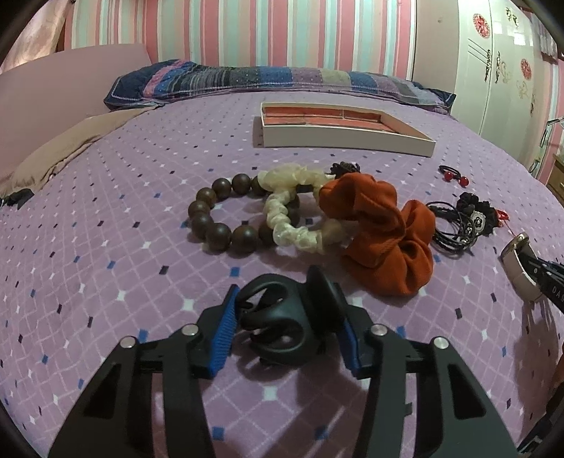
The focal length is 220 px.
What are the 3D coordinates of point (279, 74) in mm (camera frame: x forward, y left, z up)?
(946, 13, 804)

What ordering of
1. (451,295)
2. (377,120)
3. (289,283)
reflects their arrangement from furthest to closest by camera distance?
(377,120)
(451,295)
(289,283)

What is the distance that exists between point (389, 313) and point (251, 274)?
9.5 cm

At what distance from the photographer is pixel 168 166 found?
10.73 inches

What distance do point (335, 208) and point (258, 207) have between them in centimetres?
8.2

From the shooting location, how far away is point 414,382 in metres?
0.09

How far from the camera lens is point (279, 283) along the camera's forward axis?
103mm

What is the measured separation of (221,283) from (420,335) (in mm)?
135

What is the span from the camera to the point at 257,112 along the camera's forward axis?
0.54 metres

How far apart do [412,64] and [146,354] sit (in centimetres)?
228.7

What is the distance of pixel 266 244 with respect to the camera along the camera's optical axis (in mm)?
159

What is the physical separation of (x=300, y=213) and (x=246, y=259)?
66mm

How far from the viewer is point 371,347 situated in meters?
0.07

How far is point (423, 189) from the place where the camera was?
237mm

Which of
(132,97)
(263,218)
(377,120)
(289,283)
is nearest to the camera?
(289,283)

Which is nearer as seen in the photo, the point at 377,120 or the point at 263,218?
the point at 263,218

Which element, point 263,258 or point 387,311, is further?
point 263,258

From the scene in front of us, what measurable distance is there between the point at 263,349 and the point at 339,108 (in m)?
0.57

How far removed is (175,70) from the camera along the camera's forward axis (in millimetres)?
1025

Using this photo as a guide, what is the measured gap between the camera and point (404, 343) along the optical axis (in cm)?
6.3

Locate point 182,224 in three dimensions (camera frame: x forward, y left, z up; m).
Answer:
(0.179, 0.087, 0.004)

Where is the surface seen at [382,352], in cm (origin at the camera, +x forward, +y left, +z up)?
(6.1, -3.4, -4.2)

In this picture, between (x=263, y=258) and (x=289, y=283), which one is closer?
(x=289, y=283)
